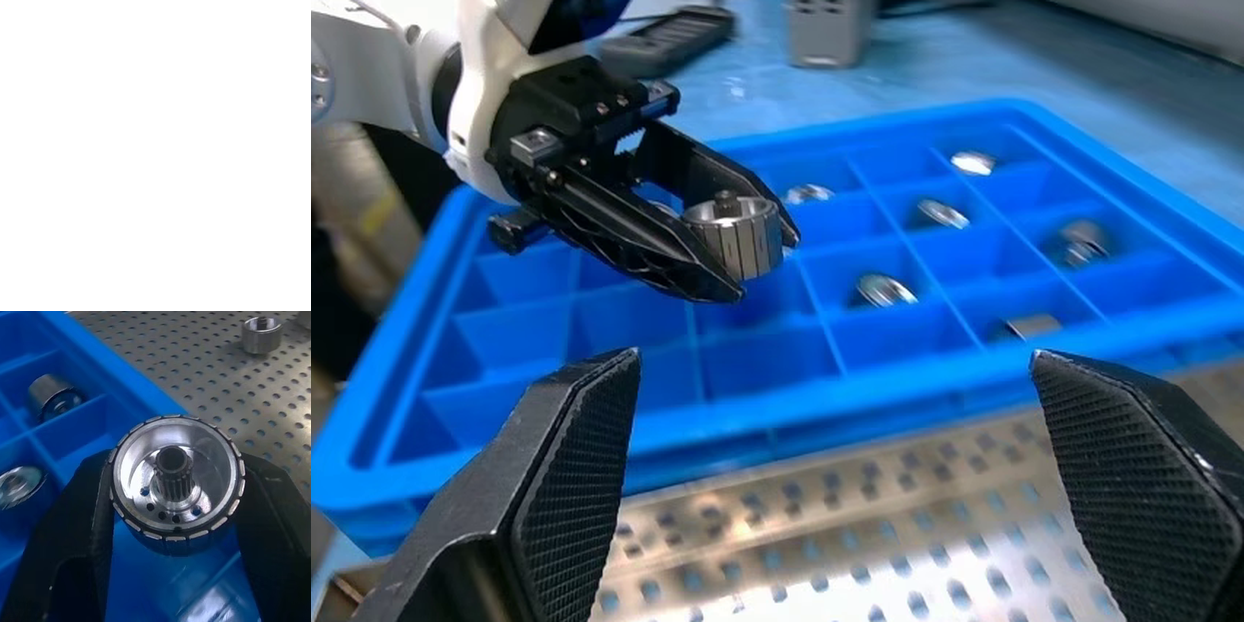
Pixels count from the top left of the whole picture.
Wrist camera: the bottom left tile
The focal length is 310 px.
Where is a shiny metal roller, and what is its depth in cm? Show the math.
Location: (176, 483)
Endpoints: (130, 431), (223, 531)
Size in the image = √((223 − 130)² + (531 − 431)²) = 137 px
Physical size ≈ 3.7 cm
Depth = focal length × physical size / size in the image = 310 × 3.7 / 137 = 8.4 cm
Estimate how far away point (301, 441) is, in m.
0.23
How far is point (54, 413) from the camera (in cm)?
19.6
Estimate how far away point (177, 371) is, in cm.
27.6
